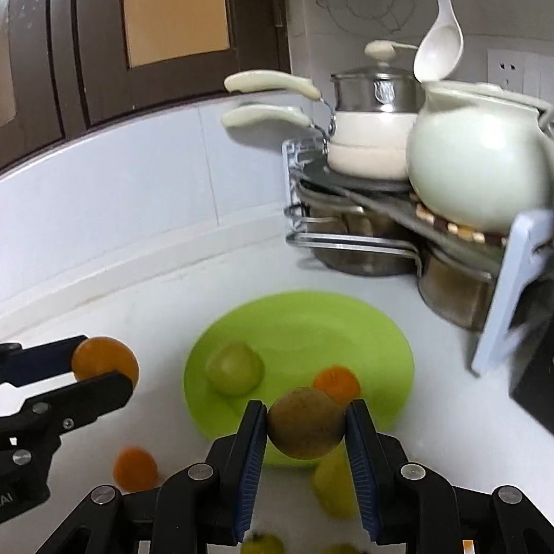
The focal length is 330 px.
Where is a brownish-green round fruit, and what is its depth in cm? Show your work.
Pixel: (305, 421)
Opposite edges: (276, 400), (334, 447)
Size in the image = √((334 − 276)² + (447 − 400)²) = 75 px
Physical size ≈ 2.7 cm
Distance from the camera = focal length × physical size / size in the image = 330 × 2.7 / 75 = 11.9 cm
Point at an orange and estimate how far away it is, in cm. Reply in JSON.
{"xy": [96, 356], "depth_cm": 13.8}
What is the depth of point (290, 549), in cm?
19.5
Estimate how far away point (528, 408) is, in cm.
25.6
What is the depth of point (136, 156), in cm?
40.0
